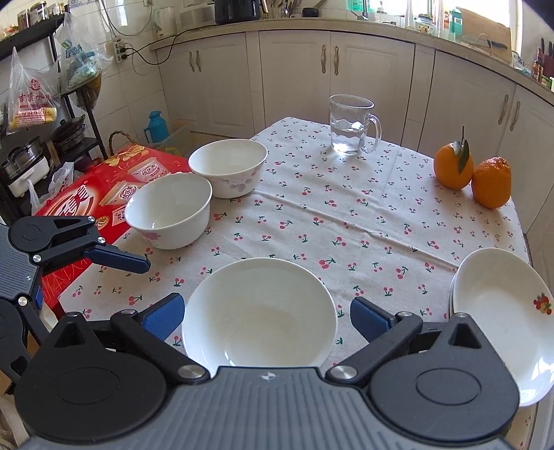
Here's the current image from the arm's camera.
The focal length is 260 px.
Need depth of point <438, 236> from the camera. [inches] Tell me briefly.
In camera coordinates, point <438, 236> has a depth of 11.4 inches.
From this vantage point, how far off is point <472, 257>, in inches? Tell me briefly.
Measured from the camera, point <472, 257> is 8.1 inches away.
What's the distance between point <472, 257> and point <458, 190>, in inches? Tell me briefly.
The estimated distance from point <458, 190> to point <472, 257> is 8.8 inches.
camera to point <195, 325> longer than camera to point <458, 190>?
no
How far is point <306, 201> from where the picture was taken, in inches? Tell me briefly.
From the lens, point <306, 201> is about 13.6 inches away.
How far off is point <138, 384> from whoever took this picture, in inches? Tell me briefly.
Point <138, 384> appears at a camera distance of 1.8 inches.
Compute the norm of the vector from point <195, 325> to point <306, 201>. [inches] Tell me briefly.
The 3D distance between point <195, 325> and point <306, 201> comes to 8.9 inches.
